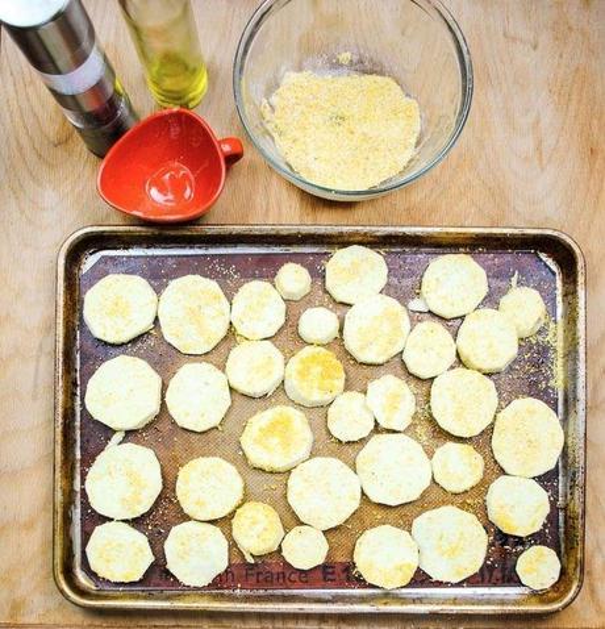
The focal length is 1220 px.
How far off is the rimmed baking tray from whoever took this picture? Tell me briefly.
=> 104.2 cm or so.
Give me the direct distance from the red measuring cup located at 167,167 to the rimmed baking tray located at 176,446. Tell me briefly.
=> approx 23.8 cm
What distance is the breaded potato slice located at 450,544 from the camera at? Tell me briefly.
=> About 102.8 cm.
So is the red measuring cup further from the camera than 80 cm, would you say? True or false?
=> true
